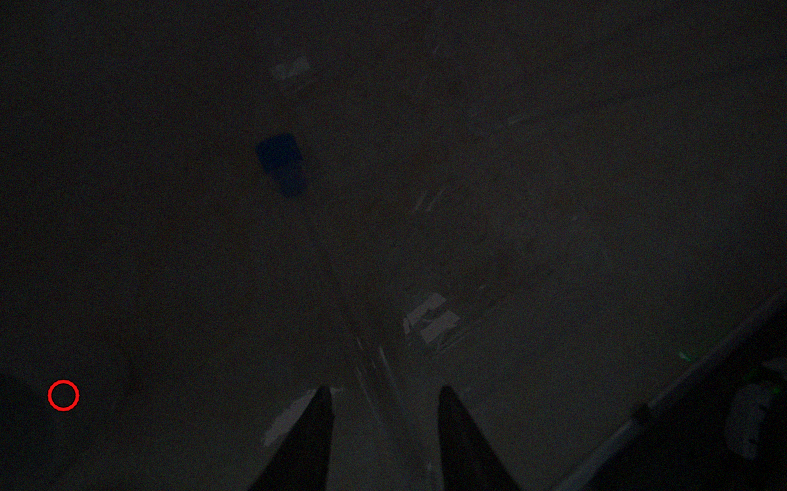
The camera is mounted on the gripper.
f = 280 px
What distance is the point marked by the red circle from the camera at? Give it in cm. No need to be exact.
approximately 8 centimeters

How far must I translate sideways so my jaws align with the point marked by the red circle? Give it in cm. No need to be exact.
left: 9 centimeters

